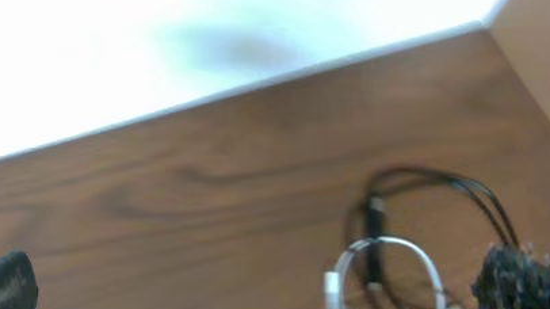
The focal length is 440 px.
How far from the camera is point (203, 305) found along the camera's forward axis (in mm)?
384

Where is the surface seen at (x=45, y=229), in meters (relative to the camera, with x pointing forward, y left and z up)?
(0.395, 0.212, -0.070)

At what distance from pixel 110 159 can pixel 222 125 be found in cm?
11.7

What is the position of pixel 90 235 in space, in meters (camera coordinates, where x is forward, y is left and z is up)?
(0.397, 0.170, -0.074)

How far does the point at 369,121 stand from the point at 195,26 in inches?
8.33

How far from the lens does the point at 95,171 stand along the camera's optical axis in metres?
0.421

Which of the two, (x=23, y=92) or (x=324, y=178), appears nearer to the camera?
(x=23, y=92)

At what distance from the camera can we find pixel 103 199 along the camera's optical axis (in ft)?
1.349

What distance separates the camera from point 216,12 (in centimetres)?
35.4

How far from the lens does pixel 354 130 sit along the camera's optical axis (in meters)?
0.465

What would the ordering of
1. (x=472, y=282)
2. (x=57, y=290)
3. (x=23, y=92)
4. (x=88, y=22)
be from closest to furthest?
(x=88, y=22), (x=23, y=92), (x=57, y=290), (x=472, y=282)

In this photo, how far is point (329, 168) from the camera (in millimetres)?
445

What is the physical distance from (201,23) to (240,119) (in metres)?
0.126

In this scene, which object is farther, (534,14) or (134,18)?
(534,14)

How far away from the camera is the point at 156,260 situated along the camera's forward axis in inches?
15.52

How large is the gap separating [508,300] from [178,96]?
39.2cm

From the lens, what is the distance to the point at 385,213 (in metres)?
0.432

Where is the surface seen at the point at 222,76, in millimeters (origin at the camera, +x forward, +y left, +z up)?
(443, 53, 79)

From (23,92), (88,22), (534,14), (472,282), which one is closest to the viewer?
(88,22)

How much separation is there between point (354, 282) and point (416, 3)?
290mm

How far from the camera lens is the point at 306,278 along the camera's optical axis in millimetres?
401

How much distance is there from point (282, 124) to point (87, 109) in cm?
19.3

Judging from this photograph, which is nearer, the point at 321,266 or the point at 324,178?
the point at 321,266
